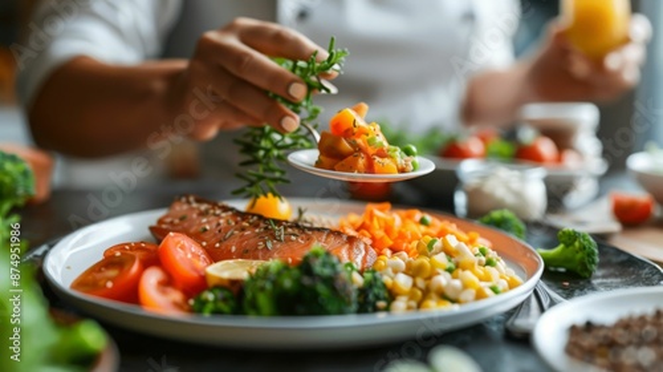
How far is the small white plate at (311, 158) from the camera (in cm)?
46.6
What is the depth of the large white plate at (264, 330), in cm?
36.7
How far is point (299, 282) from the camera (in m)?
0.381
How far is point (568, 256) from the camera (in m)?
0.499
